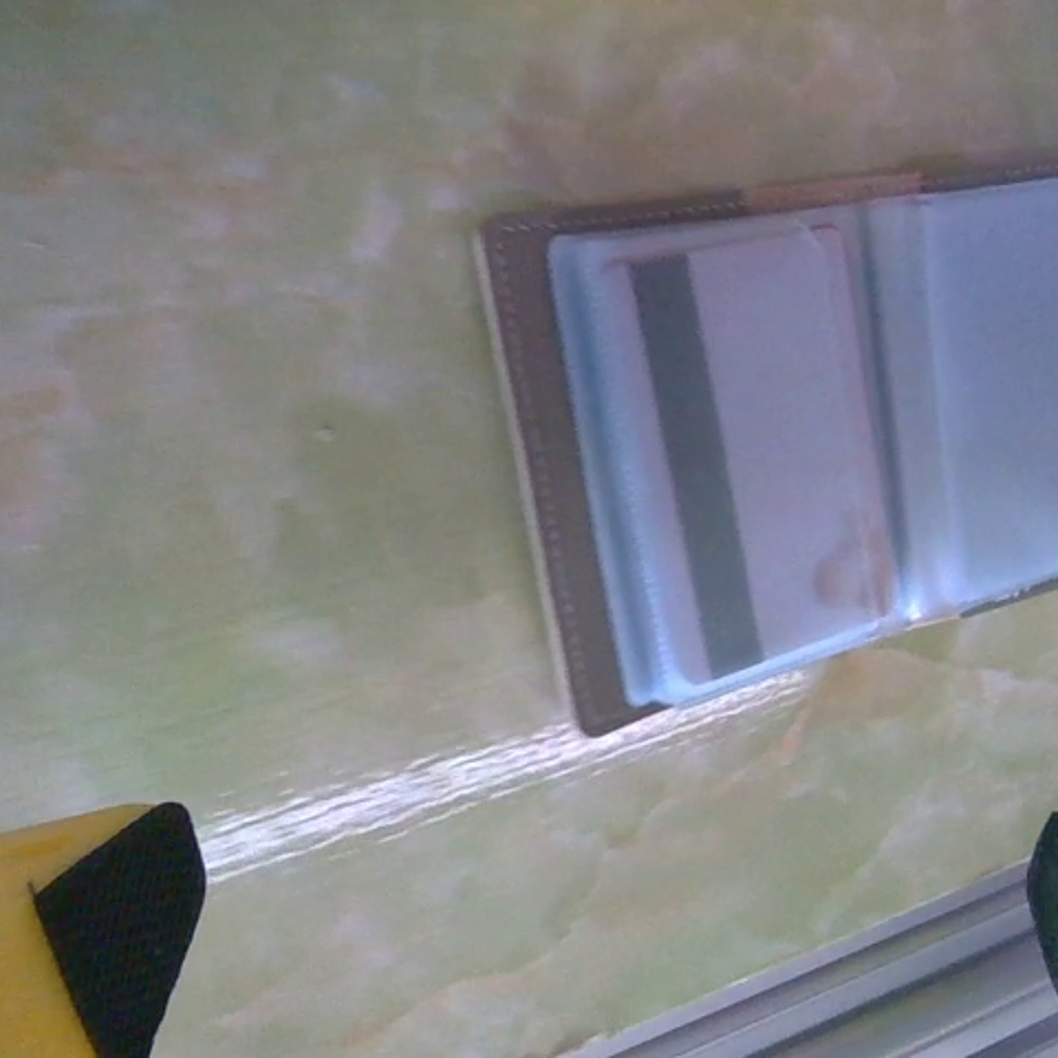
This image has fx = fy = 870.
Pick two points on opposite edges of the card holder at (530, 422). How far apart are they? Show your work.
True size: about 10.2 cm
Edges: (848, 177), (936, 618)
Apparent size = sqrt((936 - 848)^2 + (618 - 177)^2) = 450 px
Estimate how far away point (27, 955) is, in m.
0.07
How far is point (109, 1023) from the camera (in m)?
0.08
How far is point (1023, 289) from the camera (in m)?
0.20
